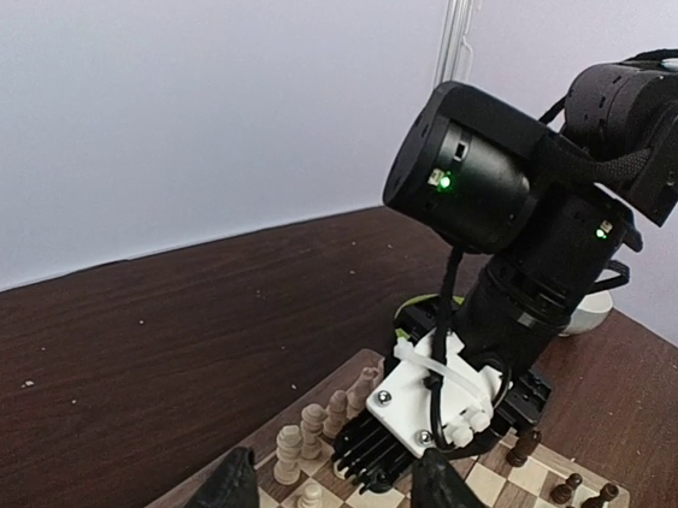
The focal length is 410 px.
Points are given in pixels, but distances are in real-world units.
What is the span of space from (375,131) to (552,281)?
605mm

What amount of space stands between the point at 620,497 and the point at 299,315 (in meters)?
0.372

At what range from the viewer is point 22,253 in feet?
1.331

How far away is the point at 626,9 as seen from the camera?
480mm

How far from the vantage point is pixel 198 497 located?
0.067 metres

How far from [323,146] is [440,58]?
0.340 m

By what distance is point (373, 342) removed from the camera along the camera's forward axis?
1.394ft

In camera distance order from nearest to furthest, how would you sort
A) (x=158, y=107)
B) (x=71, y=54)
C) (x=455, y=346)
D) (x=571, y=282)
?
1. (x=571, y=282)
2. (x=455, y=346)
3. (x=71, y=54)
4. (x=158, y=107)

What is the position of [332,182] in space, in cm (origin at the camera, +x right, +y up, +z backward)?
(-1.1, 12.8, -72.0)

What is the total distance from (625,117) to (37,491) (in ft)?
1.364

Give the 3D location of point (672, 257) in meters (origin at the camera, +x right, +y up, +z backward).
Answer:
(0.561, -0.004, -0.525)

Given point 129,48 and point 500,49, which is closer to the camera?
point 129,48

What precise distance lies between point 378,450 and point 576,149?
0.510 ft

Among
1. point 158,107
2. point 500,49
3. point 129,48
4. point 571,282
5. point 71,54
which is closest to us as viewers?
point 571,282

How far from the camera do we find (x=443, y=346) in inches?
7.32

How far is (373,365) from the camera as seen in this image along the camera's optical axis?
0.359m

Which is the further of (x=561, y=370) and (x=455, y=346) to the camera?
(x=561, y=370)

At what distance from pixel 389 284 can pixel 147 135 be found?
372mm

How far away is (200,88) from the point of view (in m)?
0.485

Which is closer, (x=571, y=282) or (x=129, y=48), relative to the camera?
(x=571, y=282)

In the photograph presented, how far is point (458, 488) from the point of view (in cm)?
7.1

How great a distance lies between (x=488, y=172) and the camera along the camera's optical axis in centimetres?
16.3

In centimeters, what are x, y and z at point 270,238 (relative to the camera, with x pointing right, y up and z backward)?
(-10.2, 2.2, -60.0)
